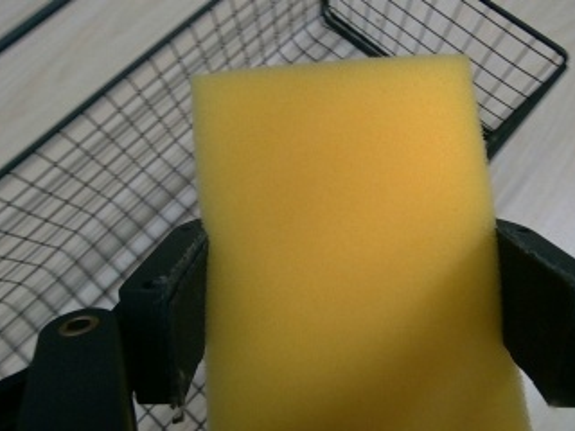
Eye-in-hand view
(1) How much farther off is pixel (40, 47) than the yellow sponge at (347, 243)? Give it in mm.
Solution: 199
(2) Depth of pixel (396, 146) from the viewer? Give it in mm.
Solution: 79
(3) farther from camera: pixel (232, 29) than pixel (184, 361)? Return a boolean.
Solution: true
